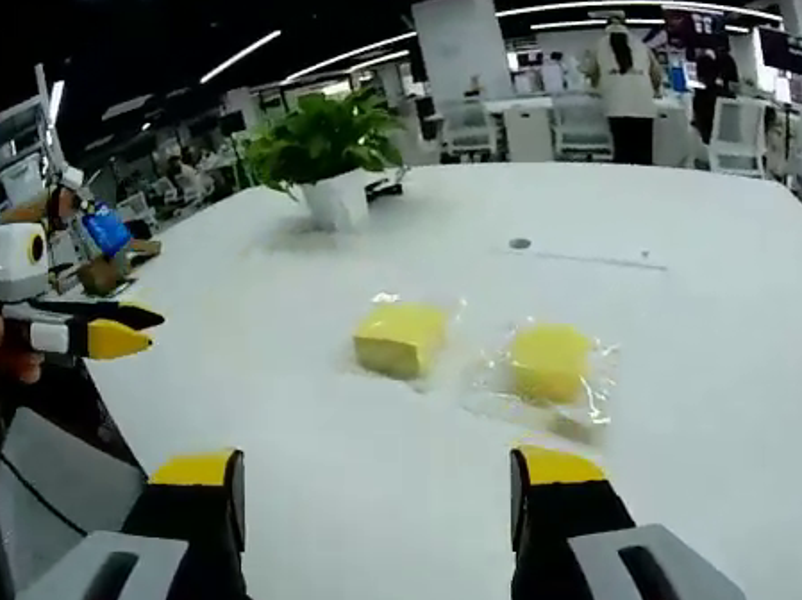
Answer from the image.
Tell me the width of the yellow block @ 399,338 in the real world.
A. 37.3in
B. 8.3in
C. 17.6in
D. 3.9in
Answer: D
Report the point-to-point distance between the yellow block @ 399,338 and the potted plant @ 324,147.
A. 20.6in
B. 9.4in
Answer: A
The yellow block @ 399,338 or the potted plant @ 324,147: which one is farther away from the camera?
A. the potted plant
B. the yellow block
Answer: A
